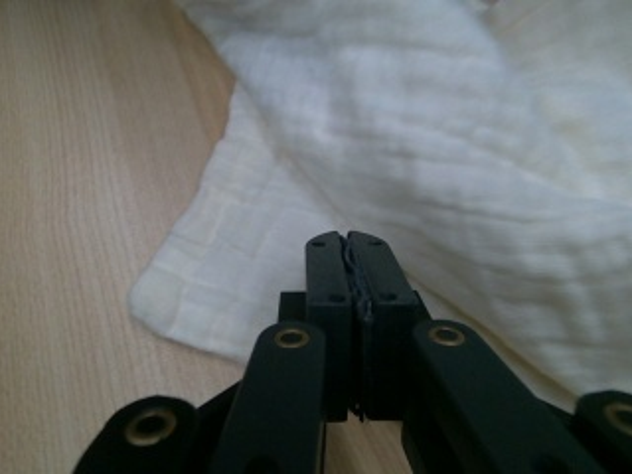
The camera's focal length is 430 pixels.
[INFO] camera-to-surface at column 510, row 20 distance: 16 centimetres.
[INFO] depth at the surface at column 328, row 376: 7 centimetres.
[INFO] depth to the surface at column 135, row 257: 13 centimetres.
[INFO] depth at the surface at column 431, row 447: 6 centimetres.
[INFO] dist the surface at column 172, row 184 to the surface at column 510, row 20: 14 centimetres.
